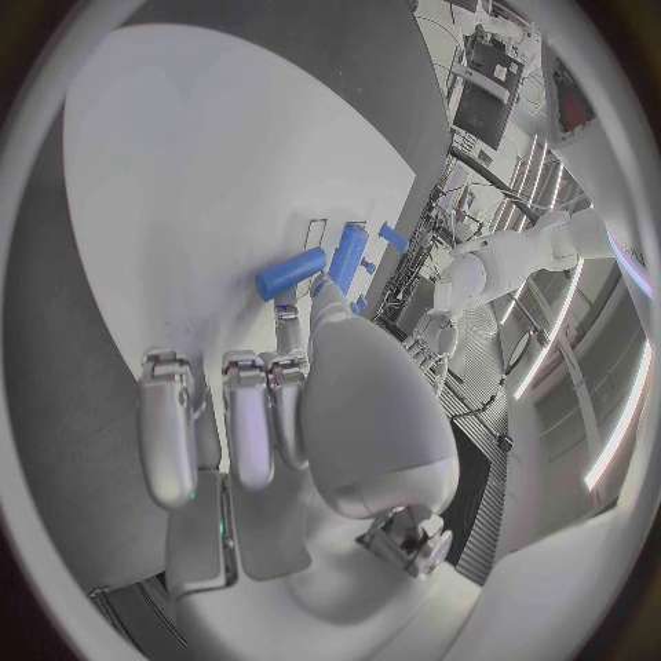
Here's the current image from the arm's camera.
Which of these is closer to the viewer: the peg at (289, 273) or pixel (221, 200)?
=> Pixel (221, 200)
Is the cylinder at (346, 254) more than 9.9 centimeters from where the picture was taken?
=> Yes
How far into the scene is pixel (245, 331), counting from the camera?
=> 13.5 centimeters
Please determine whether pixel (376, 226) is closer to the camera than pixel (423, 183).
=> Yes
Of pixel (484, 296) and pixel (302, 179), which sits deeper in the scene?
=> Pixel (484, 296)
